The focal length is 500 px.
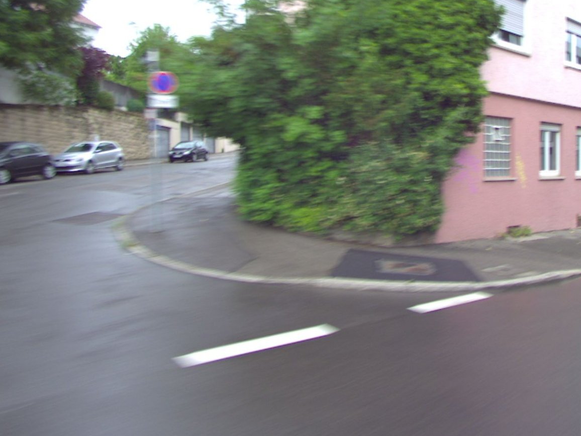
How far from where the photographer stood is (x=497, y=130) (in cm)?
1163

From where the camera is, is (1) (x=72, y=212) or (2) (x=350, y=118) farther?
(1) (x=72, y=212)

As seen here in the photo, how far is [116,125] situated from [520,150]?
1141 inches

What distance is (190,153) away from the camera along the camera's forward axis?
34.2 m

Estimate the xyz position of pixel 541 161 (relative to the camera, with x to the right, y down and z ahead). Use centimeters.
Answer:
(679, -144, 1276)

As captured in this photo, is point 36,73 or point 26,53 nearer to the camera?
point 26,53

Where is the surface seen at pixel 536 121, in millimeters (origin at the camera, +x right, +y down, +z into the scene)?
(6567, -2459, 12562)

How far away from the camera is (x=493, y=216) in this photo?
38.2 ft

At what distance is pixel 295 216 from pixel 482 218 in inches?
181

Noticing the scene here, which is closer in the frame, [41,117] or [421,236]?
[421,236]

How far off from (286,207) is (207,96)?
2813mm

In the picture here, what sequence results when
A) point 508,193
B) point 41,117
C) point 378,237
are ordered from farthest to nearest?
1. point 41,117
2. point 508,193
3. point 378,237

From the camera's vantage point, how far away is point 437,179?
34.8 feet

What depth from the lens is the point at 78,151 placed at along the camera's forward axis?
23.2 m

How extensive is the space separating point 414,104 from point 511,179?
3.89 meters

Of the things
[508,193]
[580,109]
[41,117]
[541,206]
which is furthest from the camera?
[41,117]

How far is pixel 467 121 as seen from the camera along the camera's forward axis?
1043cm

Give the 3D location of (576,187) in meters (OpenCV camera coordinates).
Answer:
(8.51, -0.84, 13.99)

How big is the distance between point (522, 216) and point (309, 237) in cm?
623

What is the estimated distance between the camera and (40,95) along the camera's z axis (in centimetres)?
2889

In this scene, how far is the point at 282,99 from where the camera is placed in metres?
11.2

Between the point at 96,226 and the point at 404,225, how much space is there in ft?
20.5

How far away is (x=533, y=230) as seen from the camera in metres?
12.2
